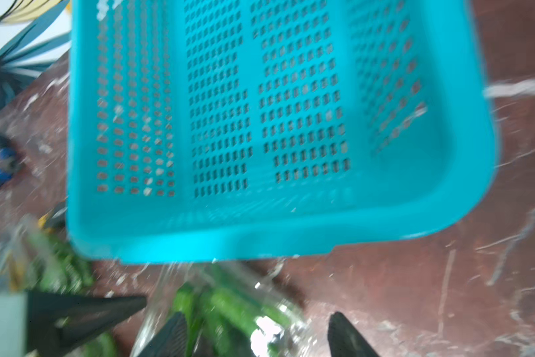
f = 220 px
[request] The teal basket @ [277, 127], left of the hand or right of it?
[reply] right
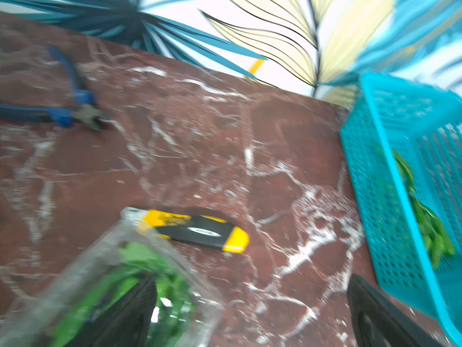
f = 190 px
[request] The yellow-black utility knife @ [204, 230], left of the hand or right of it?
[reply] left
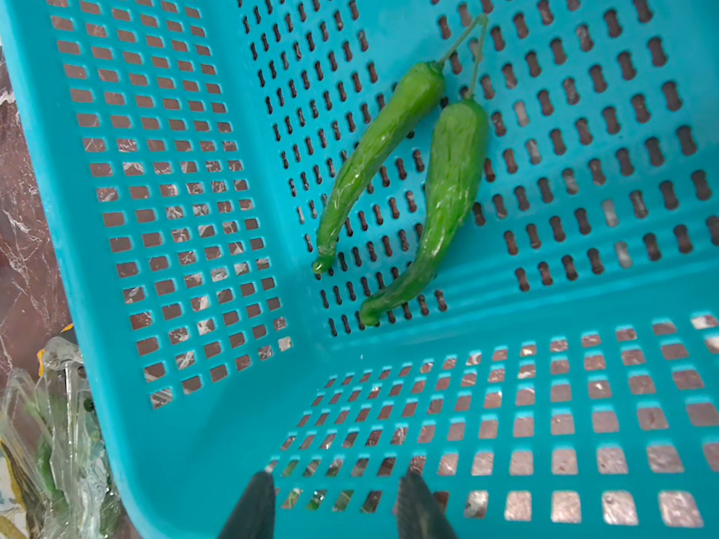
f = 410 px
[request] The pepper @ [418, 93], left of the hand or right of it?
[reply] right
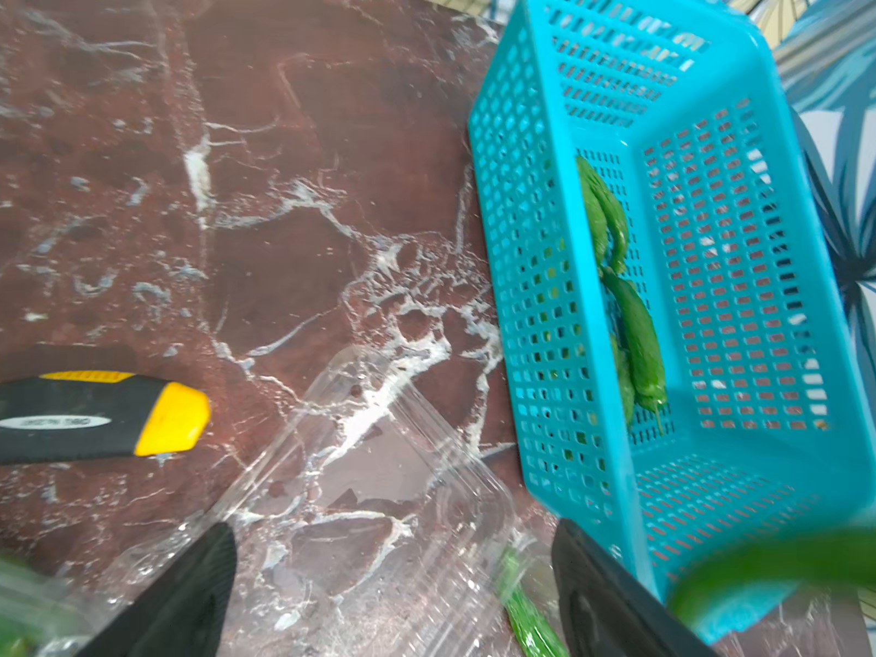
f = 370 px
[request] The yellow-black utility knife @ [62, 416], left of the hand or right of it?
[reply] left
